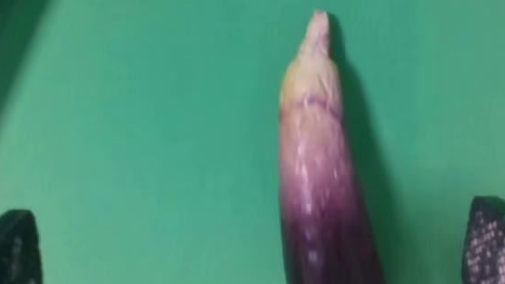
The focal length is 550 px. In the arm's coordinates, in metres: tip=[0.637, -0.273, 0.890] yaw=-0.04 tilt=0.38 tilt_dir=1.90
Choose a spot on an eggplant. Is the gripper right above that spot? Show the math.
Eggplant: at (330, 255)
Going straight down, the gripper lands at: (275, 154)
Error right in the picture ≈ 0.021 m
Error up in the picture ≈ -0.036 m
Picture right, in the arm's axes = (cos(yaw), sin(yaw)) = (cos(-0.04), sin(-0.04)) = (0.999, -0.040)
Picture up, in the arm's axes = (-sin(yaw), cos(yaw)) = (0.040, 0.999)
Move = error right × picture right + error up × picture up = 0.021 × (0.999, -0.040) + (-0.036) × (0.040, 0.999) = (0.020, -0.037) m
New position = tip + move = (0.637, -0.273) + (0.020, -0.037) = (0.657, -0.310) m
Length of the move = √(0.020² + (-0.037)²) = 0.042 m
Lined up (within 0.02 m)? 0.042 ≥ 0.02, so no
